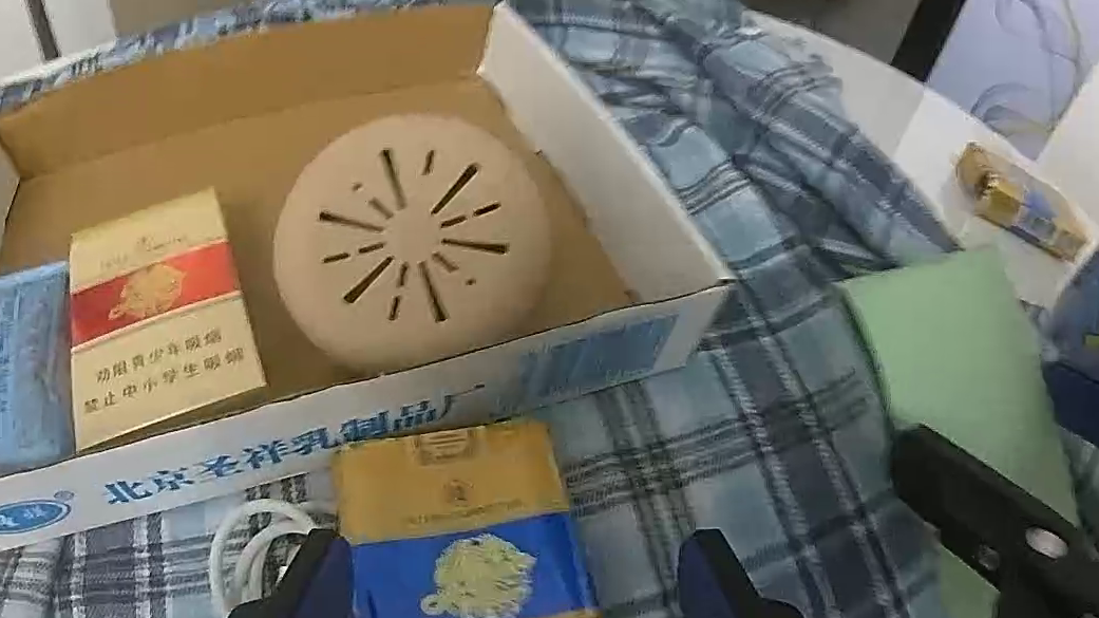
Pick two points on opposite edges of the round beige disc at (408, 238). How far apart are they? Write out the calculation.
True size ~ 8.0 cm
Opposite edges: (276, 278), (542, 199)
Size in pixels = sqrt((542 - 276)**2 + (278 - 199)**2) = 277 px
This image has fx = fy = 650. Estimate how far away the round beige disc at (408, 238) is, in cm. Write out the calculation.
Depth = focal length * true size / size in pixels = 650 * 8.0 / 277 = 18.8 cm
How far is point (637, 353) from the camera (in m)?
0.18
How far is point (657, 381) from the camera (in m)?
0.20
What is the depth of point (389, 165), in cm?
18.0
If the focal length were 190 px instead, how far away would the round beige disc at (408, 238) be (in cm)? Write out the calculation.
Depth = focal length * true size / size in pixels = 190 * 8.0 / 277 = 5.5 cm
